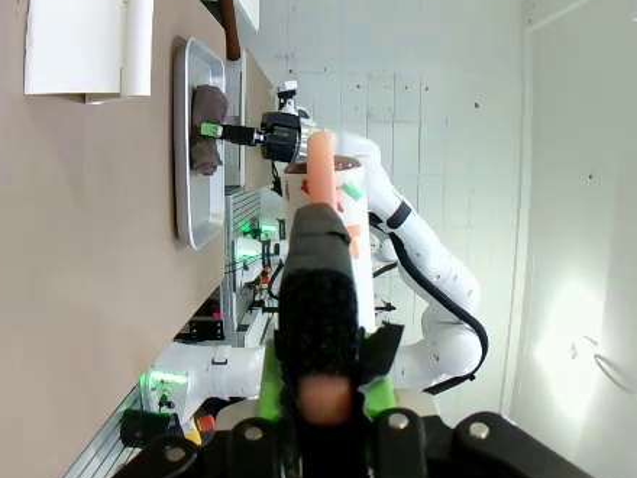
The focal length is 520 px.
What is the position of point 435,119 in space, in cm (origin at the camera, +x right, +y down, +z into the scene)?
(91.6, -94.2, 397.5)

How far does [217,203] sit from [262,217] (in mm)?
1978

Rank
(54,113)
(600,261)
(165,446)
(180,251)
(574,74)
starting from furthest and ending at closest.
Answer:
1. (574,74)
2. (600,261)
3. (180,251)
4. (54,113)
5. (165,446)

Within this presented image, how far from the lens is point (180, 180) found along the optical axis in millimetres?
824

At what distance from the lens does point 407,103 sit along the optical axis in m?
3.958

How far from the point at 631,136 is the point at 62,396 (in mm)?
2809

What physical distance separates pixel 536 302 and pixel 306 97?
2.379 m

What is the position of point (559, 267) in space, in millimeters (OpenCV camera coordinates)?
(1669, 199, 3360)

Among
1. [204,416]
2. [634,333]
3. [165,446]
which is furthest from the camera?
[634,333]

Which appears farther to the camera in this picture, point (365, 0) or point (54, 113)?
point (365, 0)

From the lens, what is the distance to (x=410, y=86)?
393.6cm

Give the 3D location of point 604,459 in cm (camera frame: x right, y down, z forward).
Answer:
(160.6, 125.5, 246.9)

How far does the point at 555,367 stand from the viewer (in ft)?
10.864

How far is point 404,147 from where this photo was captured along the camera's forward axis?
400.7cm

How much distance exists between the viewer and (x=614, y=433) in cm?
241.2

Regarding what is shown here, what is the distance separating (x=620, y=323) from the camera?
249.5 centimetres

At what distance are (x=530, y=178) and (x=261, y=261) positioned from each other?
2.533 m

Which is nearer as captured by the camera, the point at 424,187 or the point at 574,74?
the point at 574,74

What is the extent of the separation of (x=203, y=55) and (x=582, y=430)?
3031 millimetres

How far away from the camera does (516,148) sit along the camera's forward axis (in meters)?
3.994

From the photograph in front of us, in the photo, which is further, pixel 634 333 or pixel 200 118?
pixel 634 333

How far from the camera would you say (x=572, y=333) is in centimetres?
310.2

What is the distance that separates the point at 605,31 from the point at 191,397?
2.917 meters
